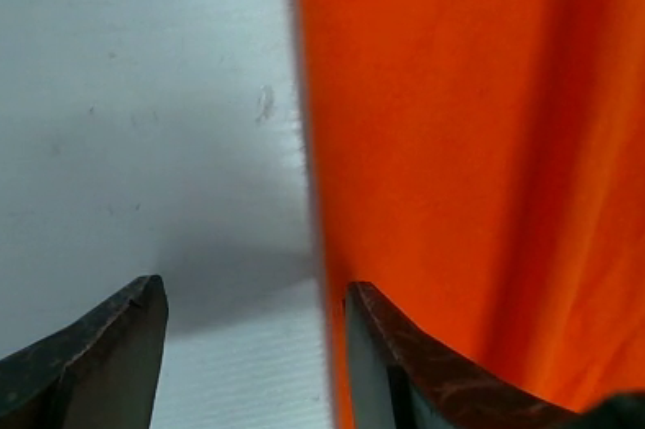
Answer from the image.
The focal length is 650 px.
Q1. What side-to-side motion aligns the claw with the t-shirt at pixel <549, 102>? Measure in millimeters. Answer in a sentence.
A1. To line the gripper up with the t-shirt at pixel <549, 102>, it needs to move 72 mm to the right.

